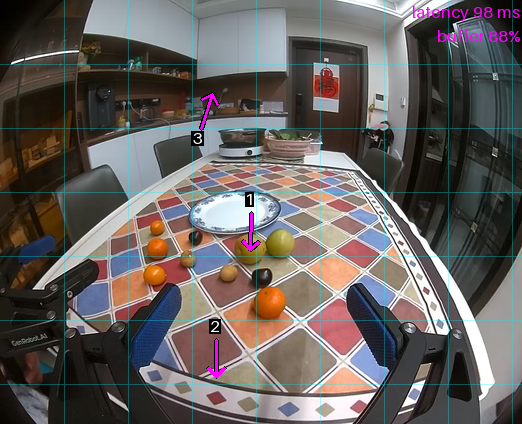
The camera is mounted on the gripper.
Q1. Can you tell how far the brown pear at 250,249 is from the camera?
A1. about 0.306 meters

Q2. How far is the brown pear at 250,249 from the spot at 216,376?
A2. about 0.190 meters

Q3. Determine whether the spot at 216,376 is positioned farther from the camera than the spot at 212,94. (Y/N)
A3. N

